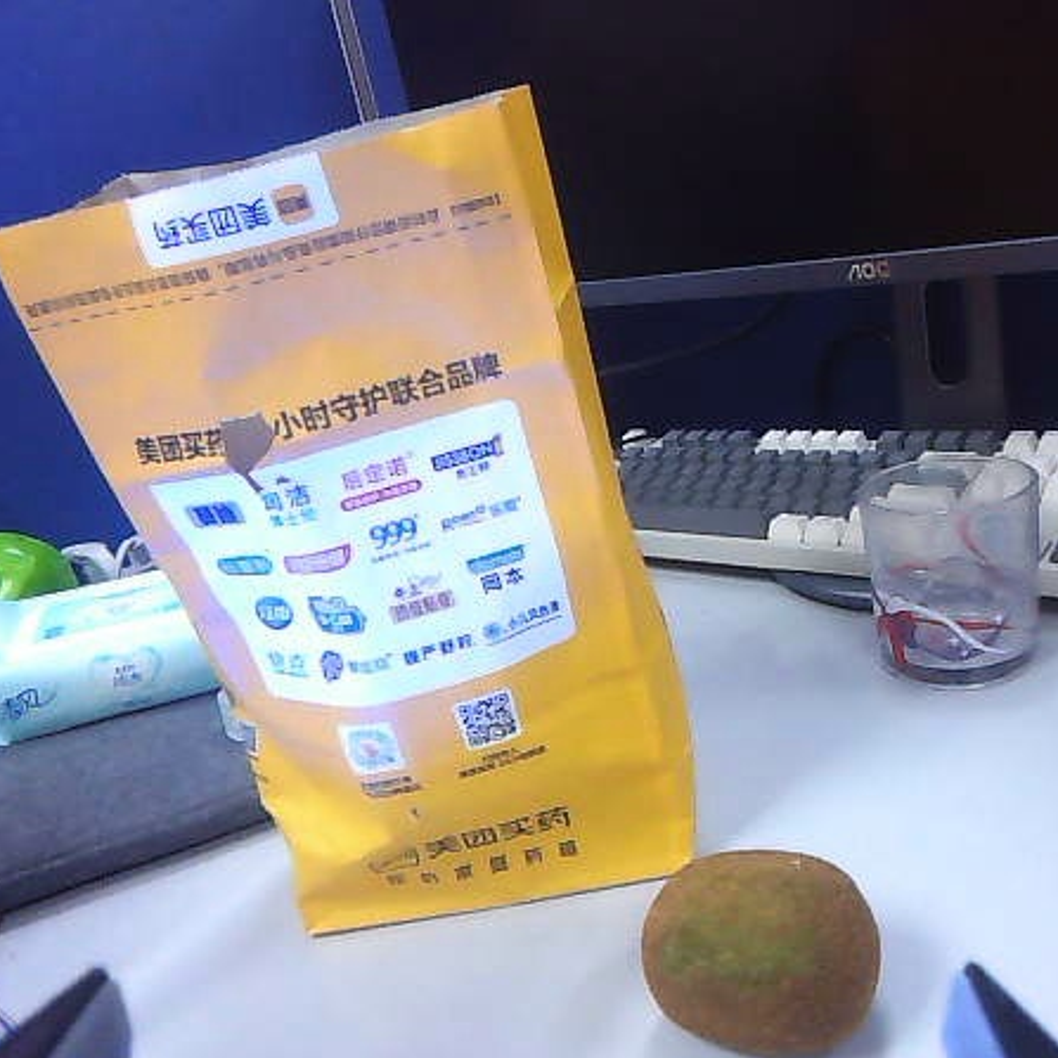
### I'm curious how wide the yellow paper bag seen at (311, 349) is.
14.7 centimeters

